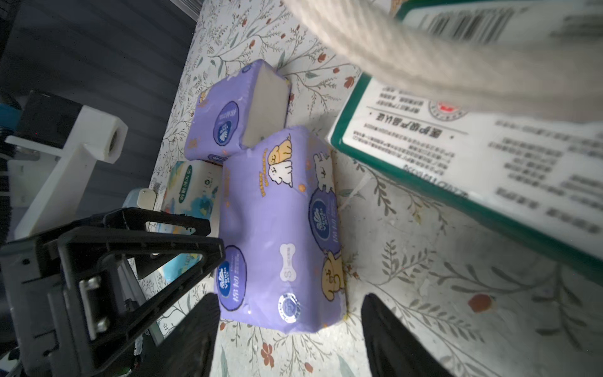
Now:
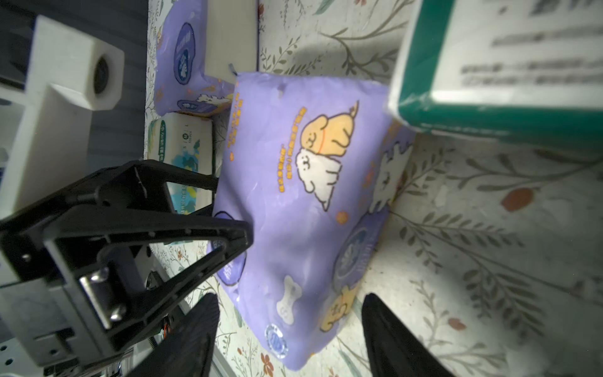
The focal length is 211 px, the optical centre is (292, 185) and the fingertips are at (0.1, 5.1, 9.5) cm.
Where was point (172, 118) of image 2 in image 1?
[199, 165]
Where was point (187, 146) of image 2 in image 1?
[207, 191]
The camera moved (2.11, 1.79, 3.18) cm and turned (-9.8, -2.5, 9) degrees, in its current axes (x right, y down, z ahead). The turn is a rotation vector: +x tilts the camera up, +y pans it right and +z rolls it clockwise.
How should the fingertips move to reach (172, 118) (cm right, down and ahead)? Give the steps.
Same point in image 1: (199, 165)
Lens distortion: small
Without the rotation = (199, 165) rotated by (9.8, 2.5, -9) degrees = (203, 143)
Parallax in x = 203 - 172 = 31 px
Pixels from centre = 203 - 292 = -89 px
Depth = (focal length · move right - pixels from centre · move ahead) / parallax = (211 · 2.11 - (-89) · 3.18) / 31 = (445.21 - (-283.02)) / 31 = 728.23 / 31 = 23.5 cm
Right of the camera ≈ -13.3 cm
Down from the camera ≈ -6.9 cm
Offset = (right, down, depth) - fingertips = (-13.3, -6.9, 23.5) - (0.1, 5.1, 9.5) = (-13.4, -12.0, 14.0) cm
Between the fingers? no
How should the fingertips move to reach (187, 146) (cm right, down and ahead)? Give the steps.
Same point in image 1: (207, 191)
Lens distortion: small
Without the rotation = (207, 191) rotated by (9.8, 2.5, -9) degrees = (216, 167)
Parallax in x = 216 - 187 = 29 px
Pixels from centre = 216 - 292 = -76 px
Depth = (focal length · move right - pixels from centre · move ahead) / parallax = (211 · 2.11 - (-76) · 3.18) / 29 = (445.21 - (-241.68)) / 29 = 686.89 / 29 = 23.7 cm
Right of the camera ≈ -11.7 cm
Down from the camera ≈ -4.0 cm
Offset = (right, down, depth) - fingertips = (-11.7, -4.0, 23.7) - (0.1, 5.1, 9.5) = (-11.8, -9.1, 14.2) cm
Between the fingers? no
